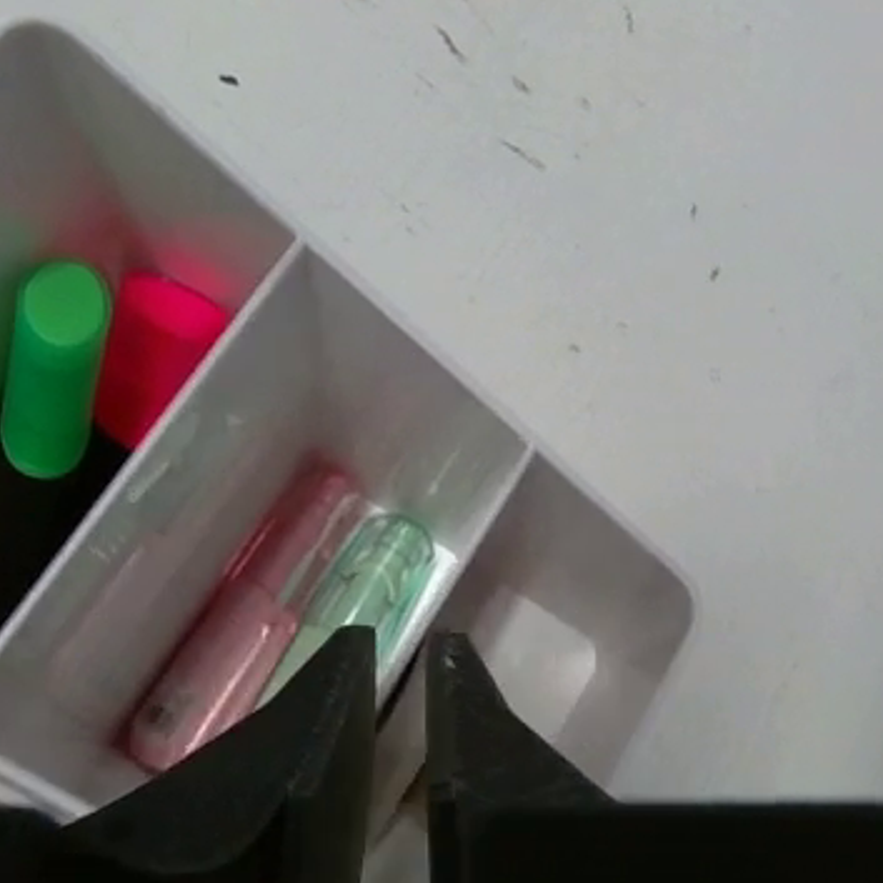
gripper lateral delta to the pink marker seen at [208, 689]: left: 4.8 cm
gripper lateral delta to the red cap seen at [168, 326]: left: 4.8 cm
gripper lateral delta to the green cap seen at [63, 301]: left: 6.0 cm
